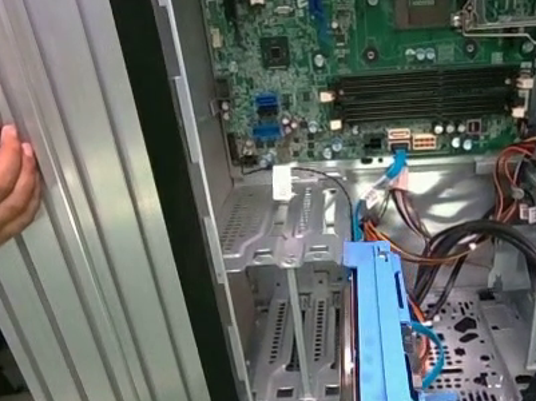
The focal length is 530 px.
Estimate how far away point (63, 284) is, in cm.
51.8
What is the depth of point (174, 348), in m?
0.564
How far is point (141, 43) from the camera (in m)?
0.250
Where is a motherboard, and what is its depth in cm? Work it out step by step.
Position in the image: (357, 48)
Opposite edges: (213, 53), (533, 53)
Size in pixels = 533 − 213 = 320 px
Physical size ≈ 24.3 cm
Depth = focal length × physical size / size in pixels = 530 × 24.3 / 320 = 40.2 cm
